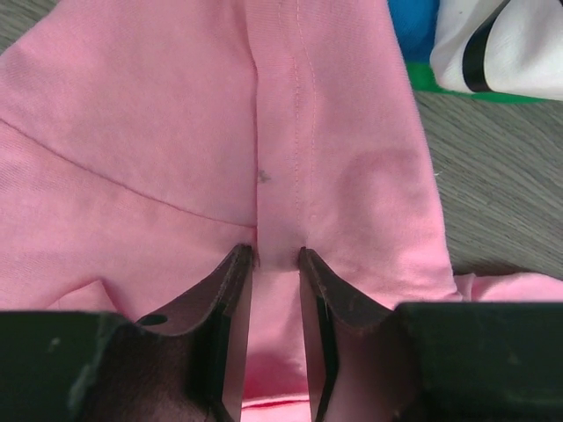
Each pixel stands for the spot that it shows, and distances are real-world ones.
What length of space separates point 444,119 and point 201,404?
6.00 inches

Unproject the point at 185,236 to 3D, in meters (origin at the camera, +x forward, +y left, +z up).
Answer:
(0.138, 0.039, -0.010)

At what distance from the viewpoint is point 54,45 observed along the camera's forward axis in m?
0.111

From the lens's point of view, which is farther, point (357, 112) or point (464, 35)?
point (357, 112)

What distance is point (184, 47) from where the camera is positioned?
122 millimetres

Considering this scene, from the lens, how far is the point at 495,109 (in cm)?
16.4

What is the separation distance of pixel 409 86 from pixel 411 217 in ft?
0.178

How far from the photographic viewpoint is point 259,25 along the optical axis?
12.2 cm

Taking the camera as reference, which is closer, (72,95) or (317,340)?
(317,340)

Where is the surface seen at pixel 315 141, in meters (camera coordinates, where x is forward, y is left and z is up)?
(0.140, -0.013, 0.029)

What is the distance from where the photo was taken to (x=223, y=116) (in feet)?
0.433

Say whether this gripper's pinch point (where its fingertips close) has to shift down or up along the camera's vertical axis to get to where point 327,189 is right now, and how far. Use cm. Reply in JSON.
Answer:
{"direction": "up", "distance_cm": 2.8}

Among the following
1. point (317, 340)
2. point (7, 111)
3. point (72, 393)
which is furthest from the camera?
point (7, 111)

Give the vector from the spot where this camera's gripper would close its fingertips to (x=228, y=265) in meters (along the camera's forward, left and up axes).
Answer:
(-0.033, 0.015, 0.000)

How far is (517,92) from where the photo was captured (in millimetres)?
95

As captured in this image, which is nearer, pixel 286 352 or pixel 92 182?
pixel 92 182

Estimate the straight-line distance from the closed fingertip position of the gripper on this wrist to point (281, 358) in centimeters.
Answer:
5.4

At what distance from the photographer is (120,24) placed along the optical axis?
115 mm

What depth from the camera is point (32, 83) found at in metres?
0.112

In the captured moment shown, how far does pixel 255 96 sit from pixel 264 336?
0.107 m

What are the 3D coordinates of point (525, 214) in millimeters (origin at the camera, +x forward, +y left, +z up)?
(190, -135, -1)

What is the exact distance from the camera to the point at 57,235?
0.415 feet

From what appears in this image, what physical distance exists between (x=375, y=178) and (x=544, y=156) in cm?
10.7

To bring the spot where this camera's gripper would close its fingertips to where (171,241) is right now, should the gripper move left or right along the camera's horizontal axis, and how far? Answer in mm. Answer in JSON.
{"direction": "left", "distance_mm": 41}

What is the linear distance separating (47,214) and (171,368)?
0.104 m

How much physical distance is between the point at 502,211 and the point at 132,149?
0.185 metres

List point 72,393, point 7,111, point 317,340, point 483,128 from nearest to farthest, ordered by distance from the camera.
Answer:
point 72,393 < point 317,340 < point 7,111 < point 483,128
